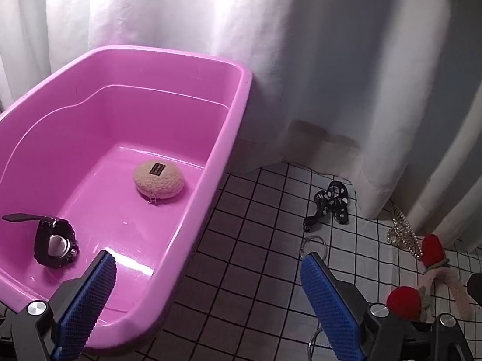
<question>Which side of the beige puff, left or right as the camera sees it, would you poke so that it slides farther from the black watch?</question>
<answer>left</answer>
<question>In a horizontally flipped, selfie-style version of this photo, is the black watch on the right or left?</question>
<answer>right</answer>
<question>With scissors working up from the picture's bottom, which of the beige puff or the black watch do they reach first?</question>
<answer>the black watch</answer>
